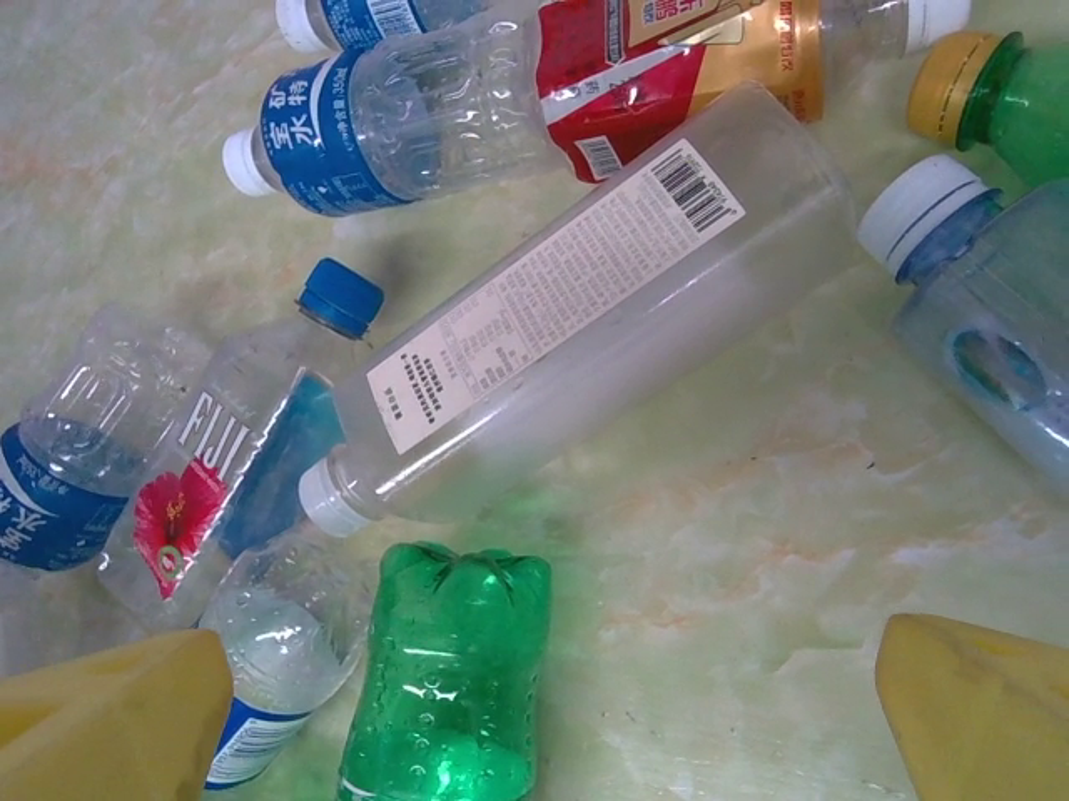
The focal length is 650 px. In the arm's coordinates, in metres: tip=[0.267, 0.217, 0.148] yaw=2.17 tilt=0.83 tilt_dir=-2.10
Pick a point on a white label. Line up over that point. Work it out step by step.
White label: at (602, 309)
Spot straight below the gripper: (726, 619)
Error right in the image: about -0.015 m
Error up in the image: about 0.088 m
Image right, in the arm's axes = (cos(yaw), sin(yaw)) = (cos(2.17), sin(2.17)) = (-0.564, 0.826)
Image up, in the arm's axes = (-sin(yaw), cos(yaw)) = (-0.826, -0.564)
Move = error right * image right + error up * image up = -0.015 * (-0.564, 0.826) + 0.088 * (-0.826, -0.564) = (-0.064, -0.062) m
Goal = tip + move = (0.267, 0.217) + (-0.064, -0.062) = (0.203, 0.155) m
Distance to move = sqrt((-0.064)^2 + (-0.062)^2) = 0.089 m
Already lined up (within 0.02 m)? 0.089 >= 0.02, so no
